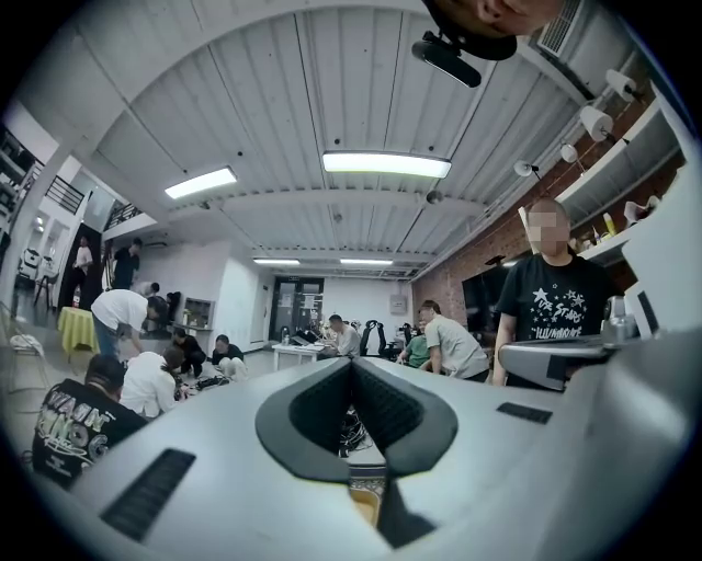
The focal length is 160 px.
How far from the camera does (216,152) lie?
1369 mm

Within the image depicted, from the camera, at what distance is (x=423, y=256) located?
3.96m

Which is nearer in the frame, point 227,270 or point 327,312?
point 227,270

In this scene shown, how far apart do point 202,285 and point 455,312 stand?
5415mm

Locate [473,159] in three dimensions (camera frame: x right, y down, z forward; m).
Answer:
(1.464, -1.403, 1.422)

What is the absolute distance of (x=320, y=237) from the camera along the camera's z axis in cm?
350.3

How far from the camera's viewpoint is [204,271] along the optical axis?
3114 millimetres

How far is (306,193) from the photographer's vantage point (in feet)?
6.89

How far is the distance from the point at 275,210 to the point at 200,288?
2.55 m

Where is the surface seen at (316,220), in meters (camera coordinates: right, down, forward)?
(-0.597, -1.054, 2.910)

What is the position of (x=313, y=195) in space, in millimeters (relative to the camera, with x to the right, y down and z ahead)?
(-489, -1128, 2093)

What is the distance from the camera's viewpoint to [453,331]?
1162 mm

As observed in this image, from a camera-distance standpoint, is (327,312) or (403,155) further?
(327,312)

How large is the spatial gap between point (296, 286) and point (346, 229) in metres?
2.60

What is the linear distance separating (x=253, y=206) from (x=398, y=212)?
90.12 inches

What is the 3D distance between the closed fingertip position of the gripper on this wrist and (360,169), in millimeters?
1669

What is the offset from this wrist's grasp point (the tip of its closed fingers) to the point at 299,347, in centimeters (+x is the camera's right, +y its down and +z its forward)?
(-64.8, 86.3, 190.9)

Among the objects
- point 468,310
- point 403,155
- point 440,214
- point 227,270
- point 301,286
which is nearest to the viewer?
point 403,155

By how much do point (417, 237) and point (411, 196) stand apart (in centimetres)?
137.5

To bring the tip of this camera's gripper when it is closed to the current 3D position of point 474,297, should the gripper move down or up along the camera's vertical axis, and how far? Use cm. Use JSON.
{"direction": "down", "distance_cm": 20.3}

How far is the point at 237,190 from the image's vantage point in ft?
6.68

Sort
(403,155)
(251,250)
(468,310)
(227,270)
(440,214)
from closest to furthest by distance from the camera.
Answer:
(403,155), (468,310), (440,214), (227,270), (251,250)

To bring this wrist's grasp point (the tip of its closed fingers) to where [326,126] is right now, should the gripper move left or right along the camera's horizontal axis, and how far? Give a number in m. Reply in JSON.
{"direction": "left", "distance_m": 0.231}

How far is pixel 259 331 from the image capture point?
4522mm

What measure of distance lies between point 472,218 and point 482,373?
2453 mm

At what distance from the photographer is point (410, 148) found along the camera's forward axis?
1464 mm

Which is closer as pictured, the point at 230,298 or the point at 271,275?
the point at 230,298
